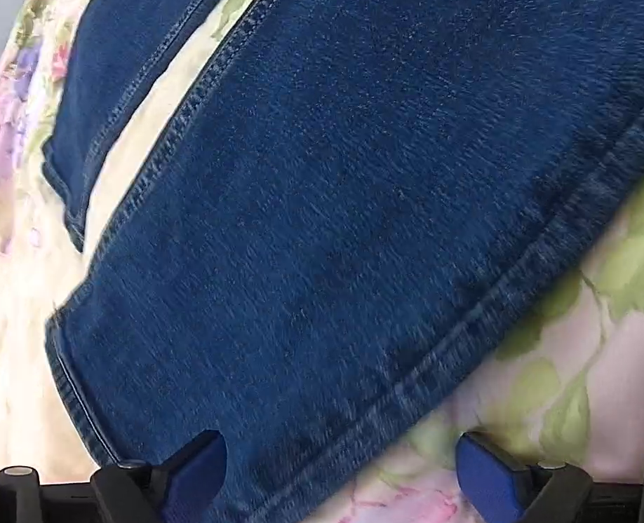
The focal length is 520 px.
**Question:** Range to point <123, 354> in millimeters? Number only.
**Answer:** 214

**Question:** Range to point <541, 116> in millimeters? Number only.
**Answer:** 115

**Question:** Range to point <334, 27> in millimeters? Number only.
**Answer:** 158

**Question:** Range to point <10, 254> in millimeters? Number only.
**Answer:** 420

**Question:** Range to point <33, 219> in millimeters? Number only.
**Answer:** 377

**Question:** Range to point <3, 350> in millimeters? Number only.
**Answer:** 383

